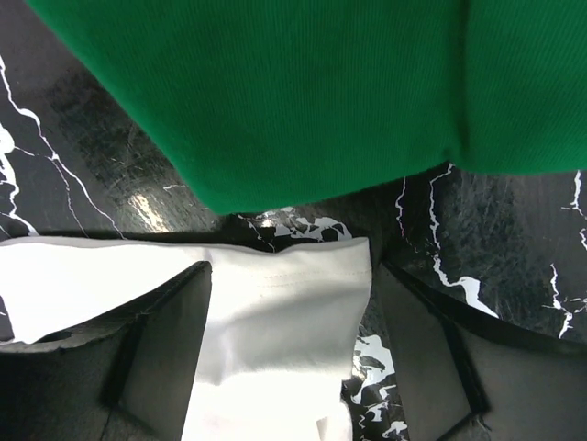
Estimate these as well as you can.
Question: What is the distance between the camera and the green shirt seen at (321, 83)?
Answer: 3.1 inches

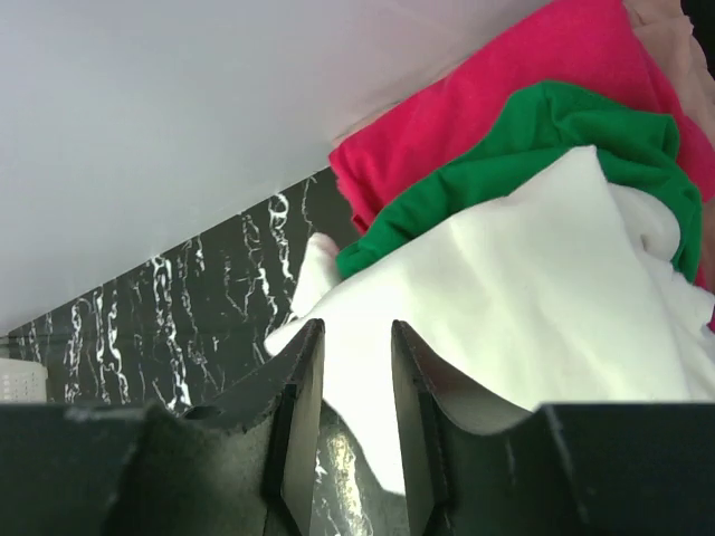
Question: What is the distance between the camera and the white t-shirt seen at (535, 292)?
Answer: 7.1 inches

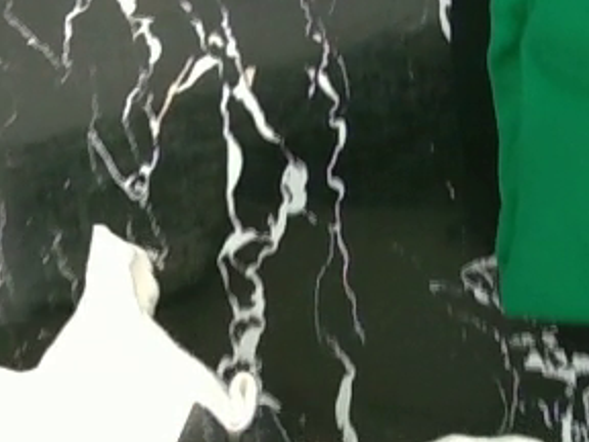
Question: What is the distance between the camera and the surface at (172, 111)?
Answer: 13.9 inches

